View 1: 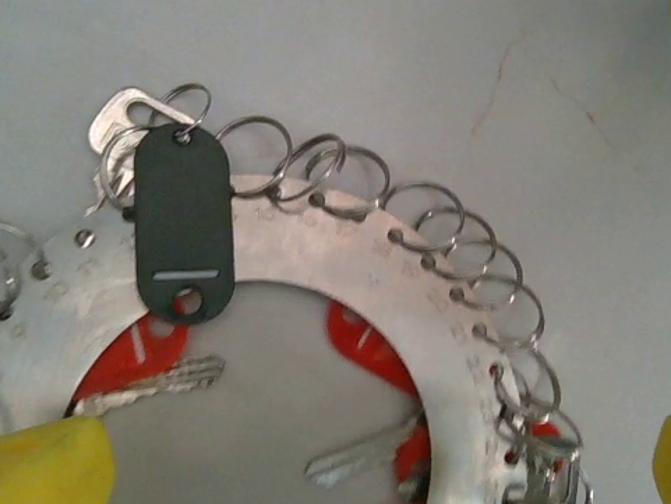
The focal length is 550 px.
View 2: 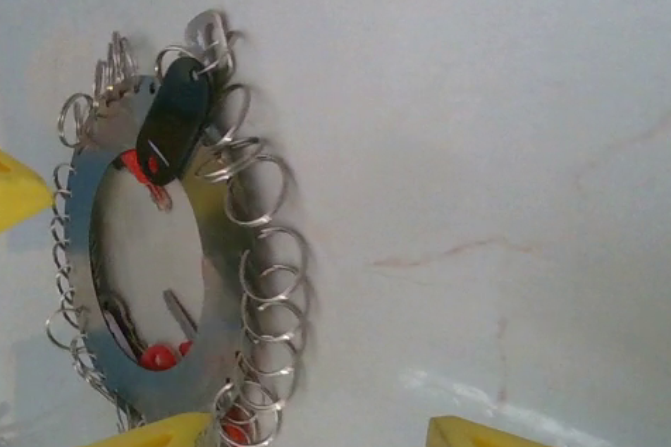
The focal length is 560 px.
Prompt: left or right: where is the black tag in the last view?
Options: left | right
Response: left

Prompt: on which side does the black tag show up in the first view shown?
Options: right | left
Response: left

